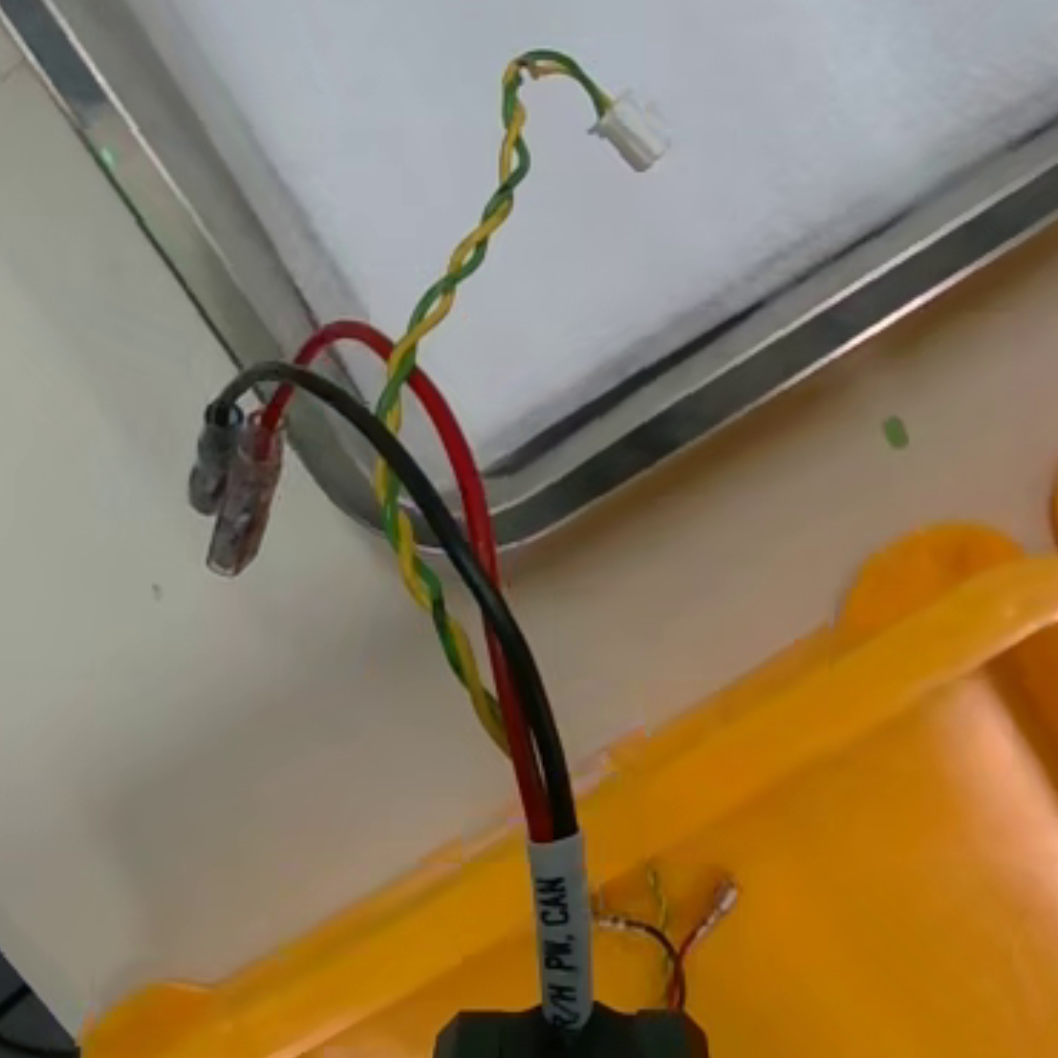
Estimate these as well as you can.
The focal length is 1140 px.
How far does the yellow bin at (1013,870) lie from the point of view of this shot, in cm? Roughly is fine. I'd estimate 30 cm.
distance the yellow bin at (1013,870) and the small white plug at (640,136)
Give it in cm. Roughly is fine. The distance is about 22 cm.
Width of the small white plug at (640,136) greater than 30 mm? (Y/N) N
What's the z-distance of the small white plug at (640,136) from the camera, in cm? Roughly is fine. 26 cm from the camera.
